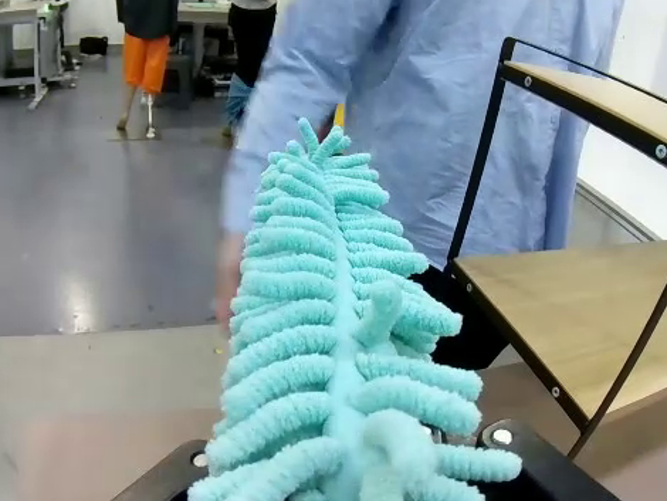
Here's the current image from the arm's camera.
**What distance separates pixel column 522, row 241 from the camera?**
about 0.72 m

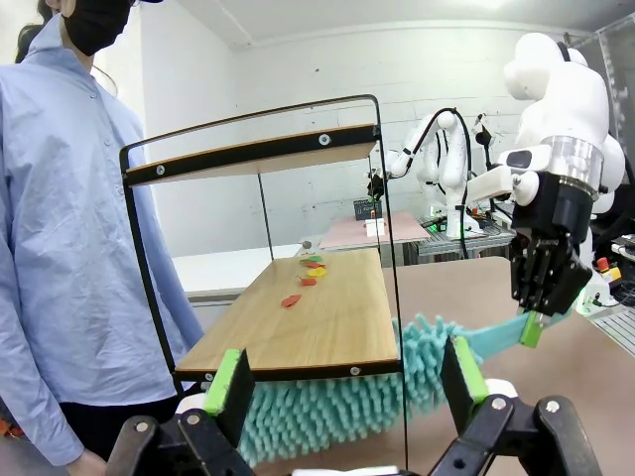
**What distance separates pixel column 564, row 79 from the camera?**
about 0.33 m

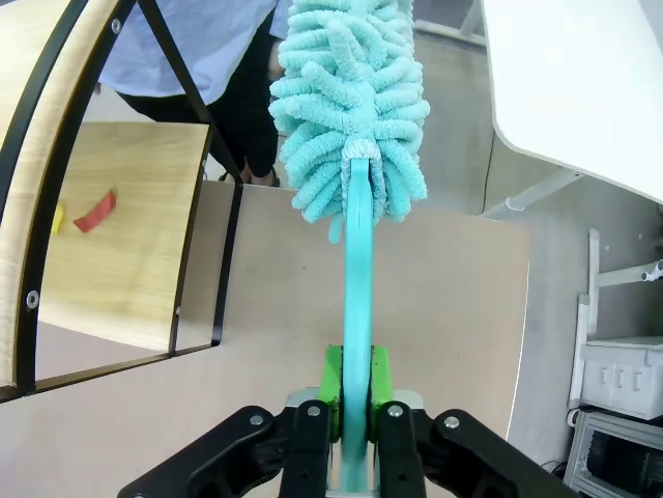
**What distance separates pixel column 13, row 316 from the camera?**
about 0.10 m

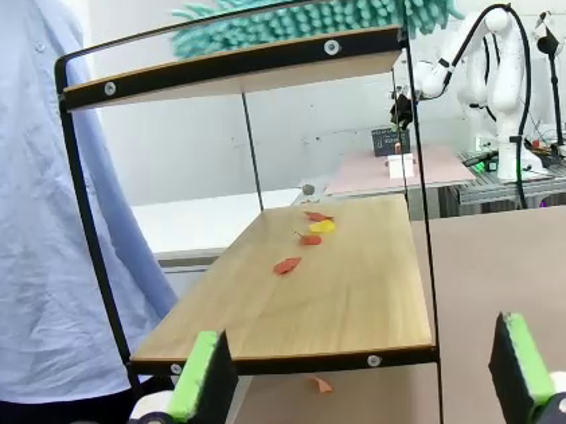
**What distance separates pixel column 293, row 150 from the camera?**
about 3.63 m

